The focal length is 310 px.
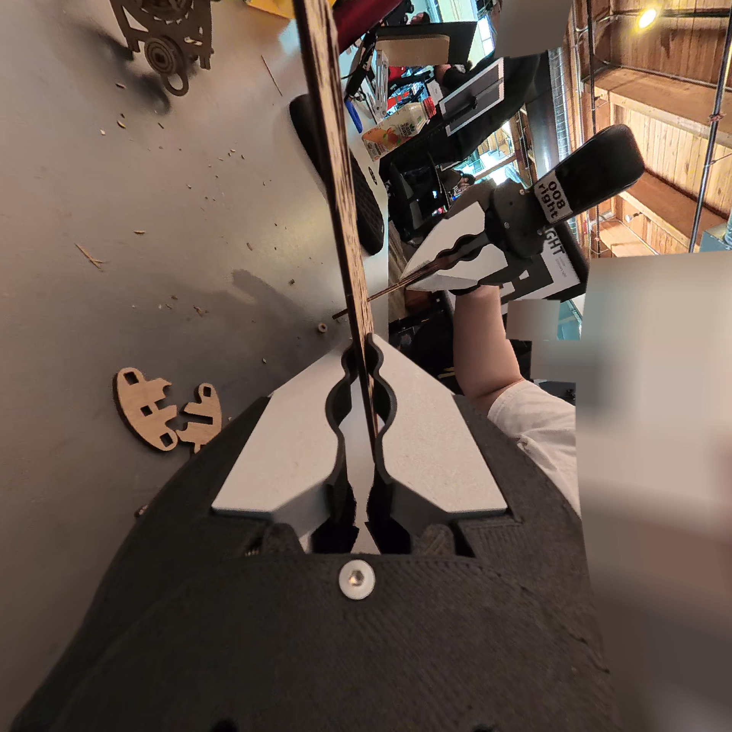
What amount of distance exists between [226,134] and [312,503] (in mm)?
242

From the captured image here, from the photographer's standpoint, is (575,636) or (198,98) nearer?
(575,636)

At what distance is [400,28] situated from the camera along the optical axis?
0.87 metres

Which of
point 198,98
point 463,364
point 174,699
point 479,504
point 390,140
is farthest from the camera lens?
point 390,140

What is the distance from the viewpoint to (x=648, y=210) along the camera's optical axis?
13.853 feet

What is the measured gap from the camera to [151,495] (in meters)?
0.10

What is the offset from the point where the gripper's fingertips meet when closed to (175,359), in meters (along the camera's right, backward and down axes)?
(-0.075, 0.031, 0.012)

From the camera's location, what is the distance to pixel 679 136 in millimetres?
3699

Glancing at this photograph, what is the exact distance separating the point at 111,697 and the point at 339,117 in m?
0.15

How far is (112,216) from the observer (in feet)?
0.39

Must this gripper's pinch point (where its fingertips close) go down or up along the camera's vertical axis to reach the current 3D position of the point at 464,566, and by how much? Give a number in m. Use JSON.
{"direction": "down", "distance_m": 0.048}

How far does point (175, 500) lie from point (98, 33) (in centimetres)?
21.0

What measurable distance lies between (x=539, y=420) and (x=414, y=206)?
220.9 cm

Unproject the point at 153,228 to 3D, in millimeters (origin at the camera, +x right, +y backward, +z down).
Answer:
(-92, -132, -59)

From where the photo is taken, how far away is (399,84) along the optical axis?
11.138 feet

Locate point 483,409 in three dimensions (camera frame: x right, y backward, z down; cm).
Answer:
(17.3, -45.2, 6.4)

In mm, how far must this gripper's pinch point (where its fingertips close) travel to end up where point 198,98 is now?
186

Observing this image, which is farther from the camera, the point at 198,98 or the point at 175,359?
the point at 198,98

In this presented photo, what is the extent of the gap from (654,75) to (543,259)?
5.57 m

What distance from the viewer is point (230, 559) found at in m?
0.06

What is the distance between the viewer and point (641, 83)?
3816 millimetres

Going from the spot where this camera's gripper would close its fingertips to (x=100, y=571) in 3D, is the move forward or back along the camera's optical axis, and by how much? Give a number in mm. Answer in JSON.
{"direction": "back", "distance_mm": 69}

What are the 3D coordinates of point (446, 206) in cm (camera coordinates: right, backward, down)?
(57.1, -218.4, -113.7)

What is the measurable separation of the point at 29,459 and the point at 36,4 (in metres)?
0.17

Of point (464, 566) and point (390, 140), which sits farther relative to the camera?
point (390, 140)

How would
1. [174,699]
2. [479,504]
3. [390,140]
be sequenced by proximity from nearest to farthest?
1. [174,699]
2. [479,504]
3. [390,140]

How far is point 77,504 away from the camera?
8.4cm
